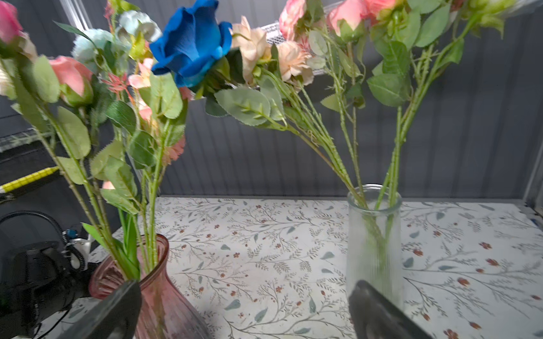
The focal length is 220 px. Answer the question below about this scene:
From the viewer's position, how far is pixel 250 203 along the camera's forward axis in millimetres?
730

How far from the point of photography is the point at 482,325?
356mm

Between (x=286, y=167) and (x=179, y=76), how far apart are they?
54.9 cm

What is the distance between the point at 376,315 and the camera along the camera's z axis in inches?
3.39

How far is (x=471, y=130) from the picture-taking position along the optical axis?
0.554 metres

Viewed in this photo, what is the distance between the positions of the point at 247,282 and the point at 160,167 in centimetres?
33.1

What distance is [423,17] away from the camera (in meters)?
0.296

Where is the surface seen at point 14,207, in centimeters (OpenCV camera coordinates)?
(-69.8, 9.7, 50.5)

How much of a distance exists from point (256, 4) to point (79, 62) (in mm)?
426

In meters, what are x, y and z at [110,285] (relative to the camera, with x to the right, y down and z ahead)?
(-0.210, 0.142, 0.257)

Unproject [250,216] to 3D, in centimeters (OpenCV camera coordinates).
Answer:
(-7.0, 13.7, 66.5)

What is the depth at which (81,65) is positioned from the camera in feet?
0.852

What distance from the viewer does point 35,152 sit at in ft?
1.756

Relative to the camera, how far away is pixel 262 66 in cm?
29.3

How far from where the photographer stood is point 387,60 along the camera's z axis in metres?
0.315

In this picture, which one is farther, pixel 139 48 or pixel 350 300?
pixel 139 48

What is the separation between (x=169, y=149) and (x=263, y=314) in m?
0.330

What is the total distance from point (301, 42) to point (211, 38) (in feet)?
0.747

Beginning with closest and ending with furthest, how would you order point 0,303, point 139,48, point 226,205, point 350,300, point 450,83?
1. point 350,300
2. point 139,48
3. point 0,303
4. point 450,83
5. point 226,205

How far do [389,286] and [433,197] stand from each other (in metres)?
0.402

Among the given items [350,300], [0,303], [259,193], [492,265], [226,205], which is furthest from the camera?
[259,193]

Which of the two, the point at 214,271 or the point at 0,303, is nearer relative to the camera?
the point at 0,303

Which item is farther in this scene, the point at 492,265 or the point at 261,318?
the point at 492,265
